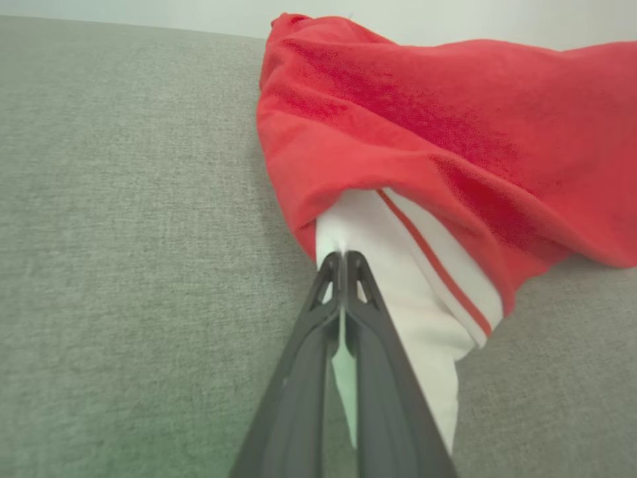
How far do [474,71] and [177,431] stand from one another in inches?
7.36

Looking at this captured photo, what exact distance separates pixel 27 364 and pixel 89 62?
206 mm

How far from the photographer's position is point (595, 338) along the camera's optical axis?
148mm

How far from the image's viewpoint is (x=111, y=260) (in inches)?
4.95

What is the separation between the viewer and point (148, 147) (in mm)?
167

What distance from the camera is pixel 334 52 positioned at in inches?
5.90

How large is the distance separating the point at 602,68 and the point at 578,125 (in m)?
0.030

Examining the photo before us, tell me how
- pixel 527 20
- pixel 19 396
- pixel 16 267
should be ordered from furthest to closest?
1. pixel 527 20
2. pixel 16 267
3. pixel 19 396

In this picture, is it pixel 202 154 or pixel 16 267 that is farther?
pixel 202 154

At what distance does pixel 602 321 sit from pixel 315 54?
0.202m

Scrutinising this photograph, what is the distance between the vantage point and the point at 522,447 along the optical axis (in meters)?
0.114

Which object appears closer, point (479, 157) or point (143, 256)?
point (143, 256)

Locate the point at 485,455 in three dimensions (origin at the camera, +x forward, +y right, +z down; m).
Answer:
(0.111, 0.063, 0.082)

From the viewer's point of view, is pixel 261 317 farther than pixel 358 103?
No

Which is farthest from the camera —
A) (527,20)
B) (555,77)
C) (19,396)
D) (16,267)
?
(527,20)

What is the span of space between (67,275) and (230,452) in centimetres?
8.7

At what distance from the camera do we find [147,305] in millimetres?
118

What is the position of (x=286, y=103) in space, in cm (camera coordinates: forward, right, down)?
(15.5, -1.4, -6.4)

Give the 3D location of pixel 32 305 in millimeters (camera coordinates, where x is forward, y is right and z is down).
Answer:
(111, -98, 23)

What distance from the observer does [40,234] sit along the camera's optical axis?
0.127 meters

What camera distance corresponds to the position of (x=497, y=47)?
0.149 meters

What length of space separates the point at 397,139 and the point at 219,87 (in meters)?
0.138

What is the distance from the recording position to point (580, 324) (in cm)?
15.1
